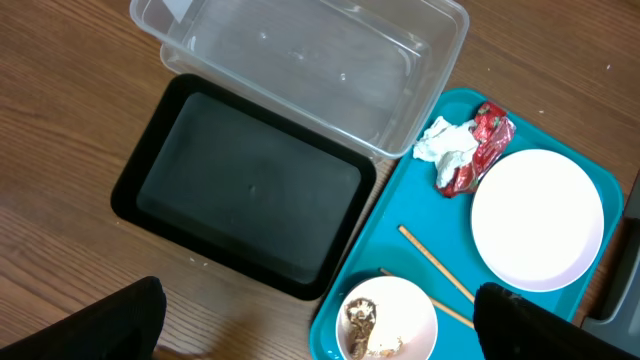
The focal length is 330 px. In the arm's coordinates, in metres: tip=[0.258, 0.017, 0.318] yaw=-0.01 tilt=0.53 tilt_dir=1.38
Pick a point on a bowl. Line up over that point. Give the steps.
Bowl: pixel (405, 310)
Spot straight below the gripper: (292, 224)
Offset right in the picture ~ 0.141 m
Offset up in the picture ~ -0.104 m
Picture right, in the arm's axes = (cos(yaw), sin(yaw)) = (cos(-0.01), sin(-0.01)) = (1.000, -0.010)
Picture up, in the arm's axes = (-sin(yaw), cos(yaw)) = (0.010, 1.000)
Move = offset right * picture right + offset up * picture up = 0.141 * (1.000, -0.010) + (-0.104) * (0.010, 1.000) = (0.140, -0.105) m
New position = tip + move = (0.258, 0.017) + (0.140, -0.105) = (0.398, -0.088) m
Distance to move = sqrt(0.140**2 + (-0.105)**2) = 0.175 m
Lined up before the move (within 0.02 m)? 0.175 >= 0.02, so no
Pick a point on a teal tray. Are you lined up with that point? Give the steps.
Teal tray: pixel (412, 205)
Spot straight below the gripper: (292, 224)
Offset right in the picture ~ 0.159 m
Offset up in the picture ~ 0.027 m
Picture right, in the arm's axes = (cos(yaw), sin(yaw)) = (cos(-0.01), sin(-0.01)) = (1.000, -0.010)
Picture up, in the arm's axes = (-sin(yaw), cos(yaw)) = (0.010, 1.000)
Move = offset right * picture right + offset up * picture up = 0.159 * (1.000, -0.010) + 0.027 * (0.010, 1.000) = (0.159, 0.025) m
New position = tip + move = (0.258, 0.017) + (0.159, 0.025) = (0.417, 0.042) m
Distance to move = sqrt(0.159**2 + 0.025**2) = 0.161 m
Lined up (within 0.02 m)? 0.161 >= 0.02, so no
